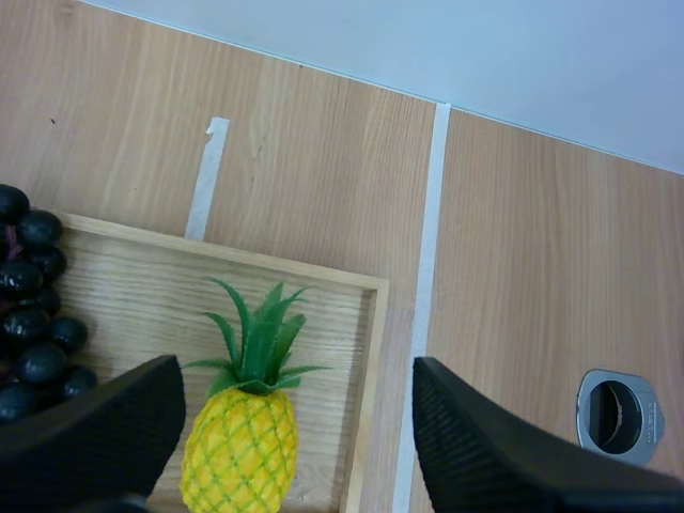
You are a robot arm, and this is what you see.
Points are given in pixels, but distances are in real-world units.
Query: How far is point column 463, row 184 from point column 564, row 216? No need to be exact.
Result: 0.09 metres
Query: If you measured straight from point column 47, row 346 to point column 304, row 362 with a ruler, what would you get? No need to be exact.
Result: 0.14 metres
Query: Check if point column 187, row 488 is closer to camera than point column 304, row 362. Answer yes or no.
Result: yes
Query: What is the distance between the camera and point column 47, row 346? No need to be exact.
Result: 0.21 metres
Query: From the camera, how far is point column 463, row 184? No need to be exact.
Result: 0.33 metres
Query: Tell me the distance from the viewpoint to point column 495, row 91. No need to be exact.
Result: 0.31 metres
Query: Along the viewing direction, how far away is point column 564, row 216? No need to be exact.
Result: 0.34 metres
